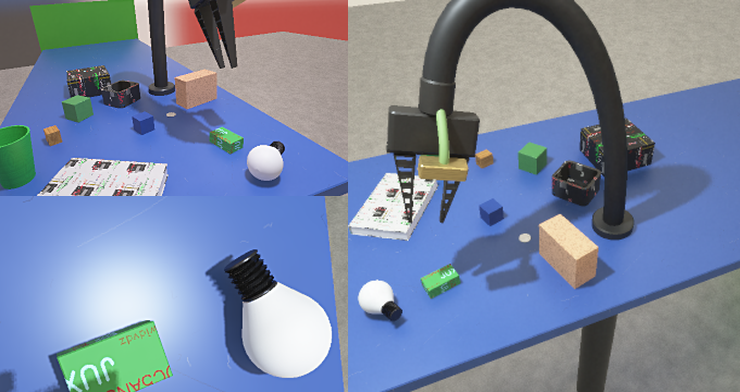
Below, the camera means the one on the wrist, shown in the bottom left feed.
Camera distance of the bulb at (x=278, y=321)? In mm, please. Return JSON. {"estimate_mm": 251}
Is distance camera to the box at (x=114, y=366) smaller than 400 millimeters? Return JSON. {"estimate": true}
distance camera the spot at pixel (x=186, y=297)
In mm, please. Return JSON. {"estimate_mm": 288}
What's the 3D distance the bulb at (x=278, y=321) to the box at (x=114, y=366)? In mm, please. Return JSON. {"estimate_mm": 103}
Guess how far the spot at pixel (x=20, y=260) is from the lens. In mm, please. Return JSON. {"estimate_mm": 258}
What's the depth to the spot at pixel (x=221, y=272)? In mm, please. Return JSON. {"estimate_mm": 297}
